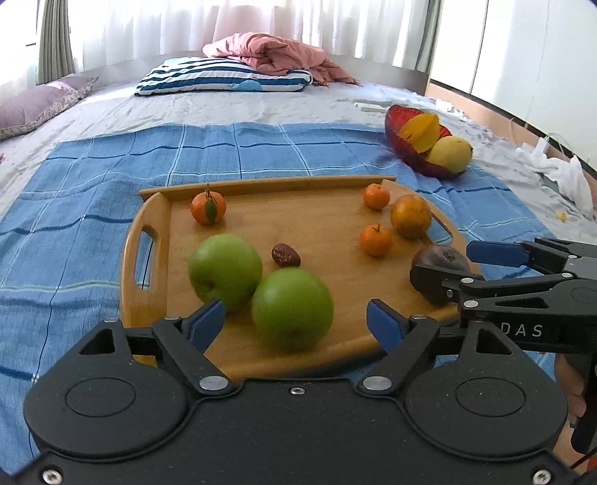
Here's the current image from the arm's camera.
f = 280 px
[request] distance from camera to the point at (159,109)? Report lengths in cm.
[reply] 71.0 cm
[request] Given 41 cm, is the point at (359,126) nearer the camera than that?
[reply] no
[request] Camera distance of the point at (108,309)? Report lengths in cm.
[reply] 20.0 cm
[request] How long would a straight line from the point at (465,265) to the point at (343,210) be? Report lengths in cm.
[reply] 17.3 cm
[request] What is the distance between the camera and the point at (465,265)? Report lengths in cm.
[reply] 23.6 cm
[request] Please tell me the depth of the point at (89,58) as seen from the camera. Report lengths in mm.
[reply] 991 mm
